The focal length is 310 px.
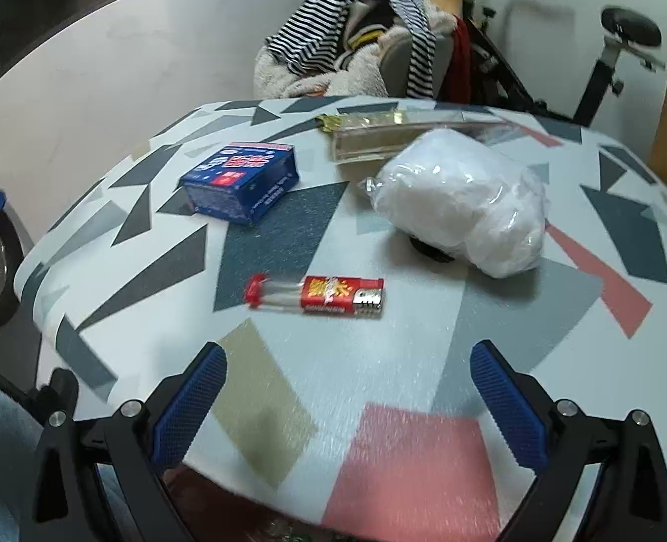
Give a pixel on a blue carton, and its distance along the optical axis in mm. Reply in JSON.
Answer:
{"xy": [243, 180], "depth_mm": 226}

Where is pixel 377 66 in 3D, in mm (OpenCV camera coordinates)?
(93, -455, 562)

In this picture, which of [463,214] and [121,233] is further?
[121,233]

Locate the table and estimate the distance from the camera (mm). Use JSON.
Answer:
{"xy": [398, 388], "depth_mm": 140}

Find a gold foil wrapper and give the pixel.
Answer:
(334, 120)

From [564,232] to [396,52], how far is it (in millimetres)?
586

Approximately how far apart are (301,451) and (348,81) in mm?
732

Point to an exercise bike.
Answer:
(595, 94)

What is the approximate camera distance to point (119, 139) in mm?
850

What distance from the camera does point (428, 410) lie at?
5.11 inches

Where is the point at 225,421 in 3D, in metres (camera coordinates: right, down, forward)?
(-0.057, 0.078, 0.138)

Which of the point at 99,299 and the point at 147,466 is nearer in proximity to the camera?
the point at 147,466

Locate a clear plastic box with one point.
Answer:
[374,141]

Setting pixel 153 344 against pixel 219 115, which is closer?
pixel 153 344

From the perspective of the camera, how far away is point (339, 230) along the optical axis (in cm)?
23.0

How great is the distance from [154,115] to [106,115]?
199 mm

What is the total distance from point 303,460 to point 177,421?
7.3cm

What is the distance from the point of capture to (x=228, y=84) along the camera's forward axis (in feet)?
3.065

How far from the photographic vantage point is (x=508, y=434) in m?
0.074

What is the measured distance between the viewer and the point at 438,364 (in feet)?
0.477

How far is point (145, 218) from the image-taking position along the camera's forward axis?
28.8 centimetres

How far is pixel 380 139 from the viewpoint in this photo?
0.228 metres
